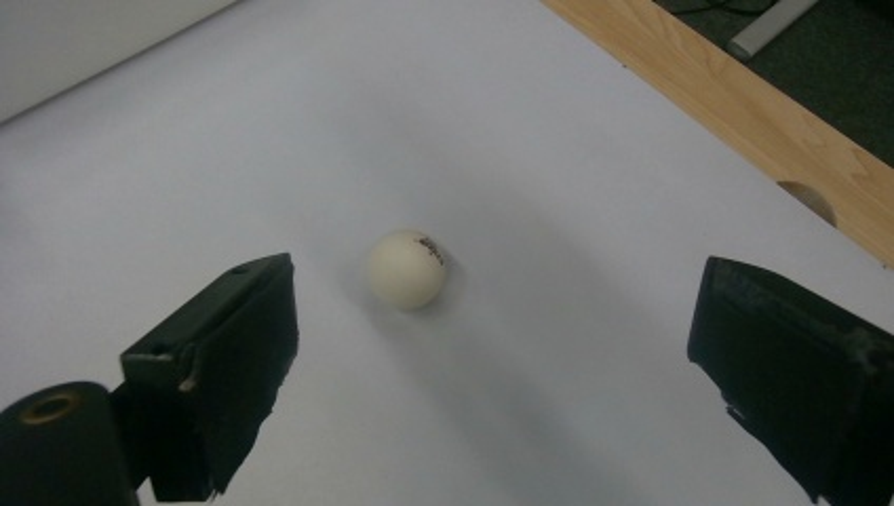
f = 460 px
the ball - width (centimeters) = 4
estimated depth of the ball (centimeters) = 22
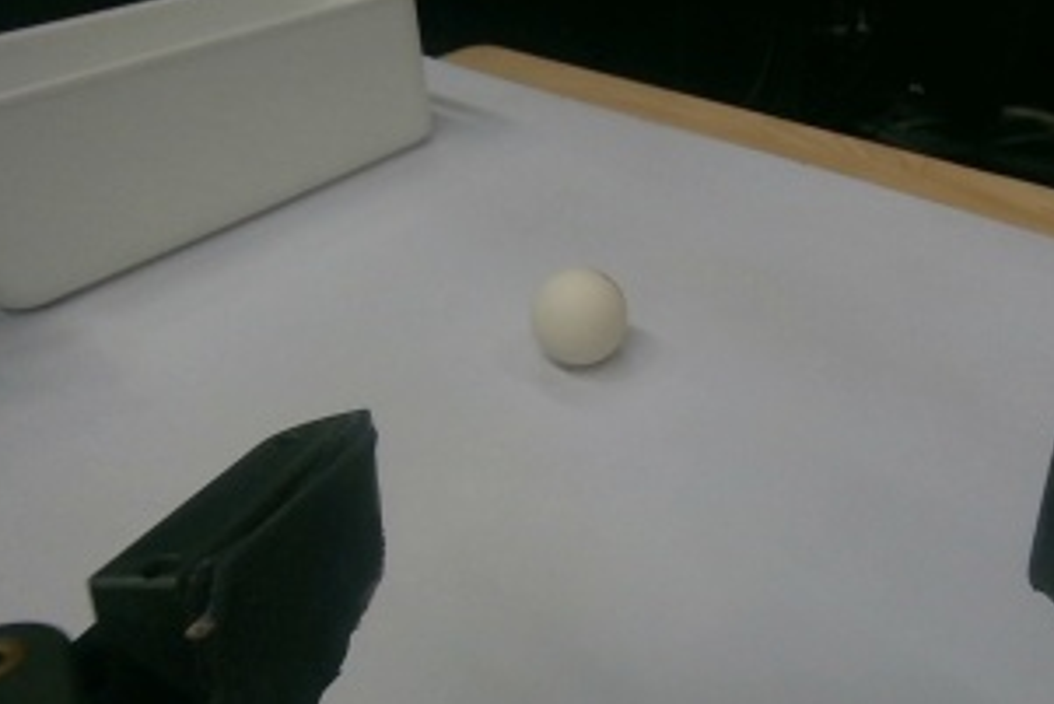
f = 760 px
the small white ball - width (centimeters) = 4
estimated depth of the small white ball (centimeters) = 30
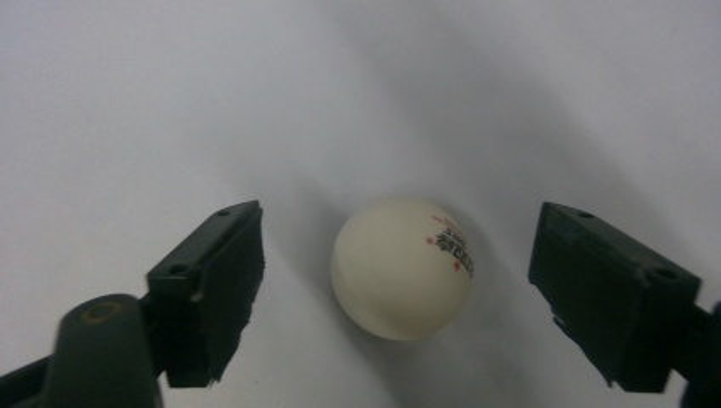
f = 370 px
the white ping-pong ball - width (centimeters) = 4
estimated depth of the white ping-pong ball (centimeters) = 9
